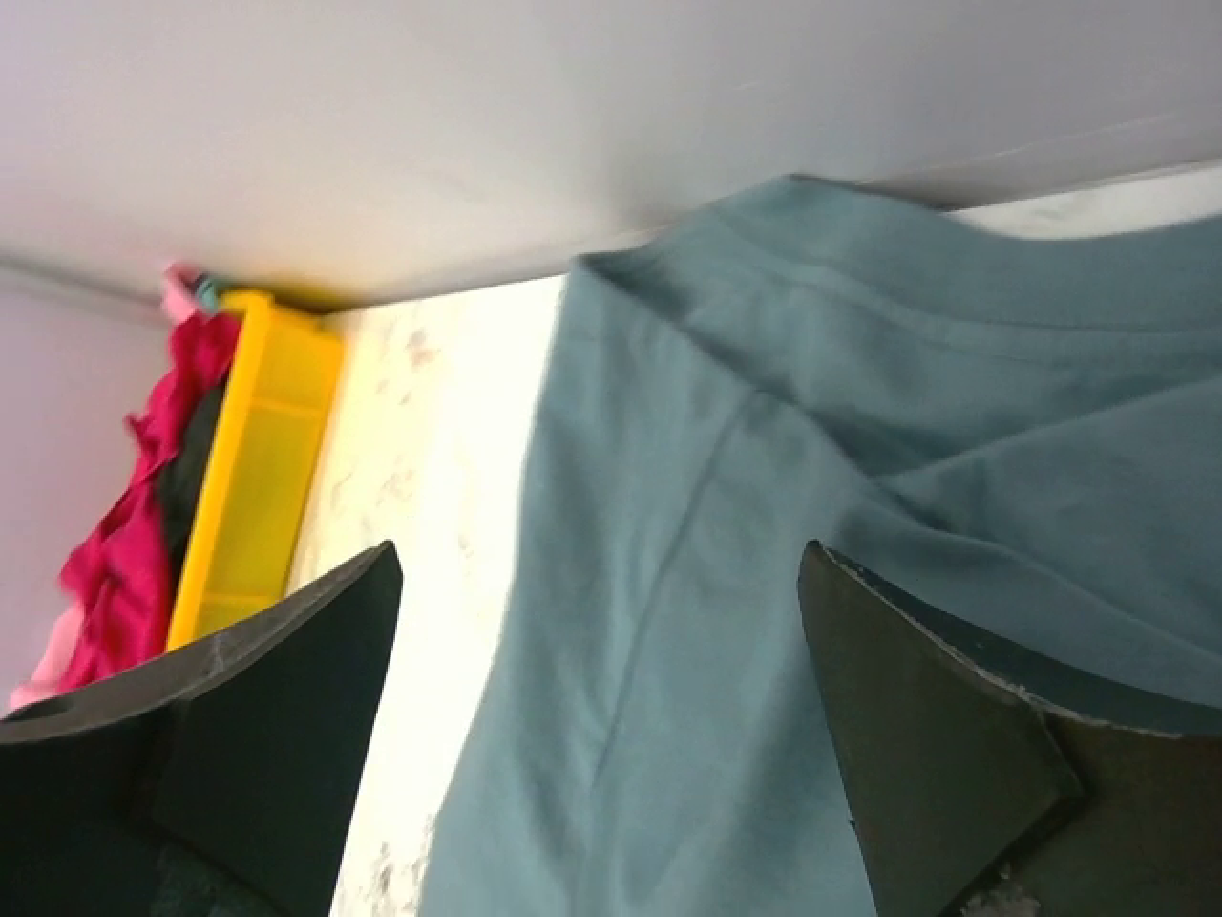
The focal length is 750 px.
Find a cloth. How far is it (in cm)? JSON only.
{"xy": [884, 381], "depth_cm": 17.6}
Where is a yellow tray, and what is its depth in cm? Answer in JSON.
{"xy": [287, 362], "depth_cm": 45.5}
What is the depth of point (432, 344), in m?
0.379
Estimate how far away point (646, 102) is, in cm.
17.0
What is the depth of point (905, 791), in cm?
9.8
